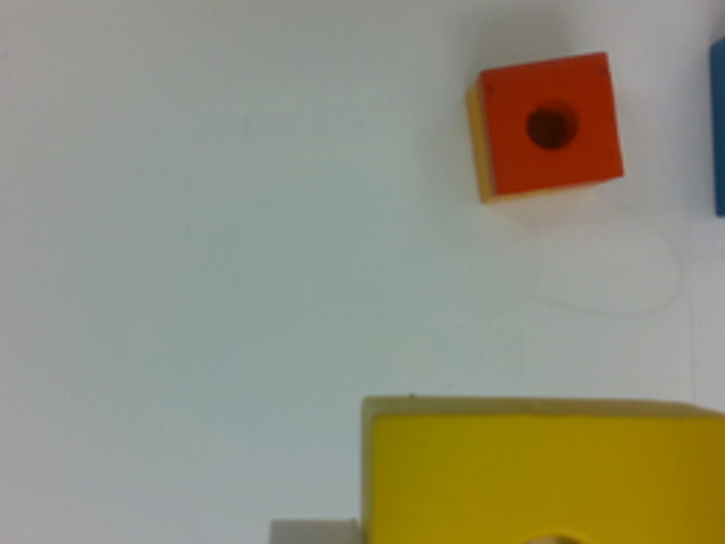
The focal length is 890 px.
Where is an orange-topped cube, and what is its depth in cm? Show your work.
Location: (543, 117)
Opposite edges: (475, 137), (616, 117)
Size in pixels = √((616 - 475)² + (137 - 117)²) = 142 px
Actual size ≈ 4.4 cm
Distance = focal length · actual size / size in pixels = 890 · 4.4 / 142 = 27.6 cm
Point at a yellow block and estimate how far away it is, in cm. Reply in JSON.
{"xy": [467, 478], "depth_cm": 11.7}
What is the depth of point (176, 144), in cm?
31.4
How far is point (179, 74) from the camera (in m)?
0.313
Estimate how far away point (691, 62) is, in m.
0.312
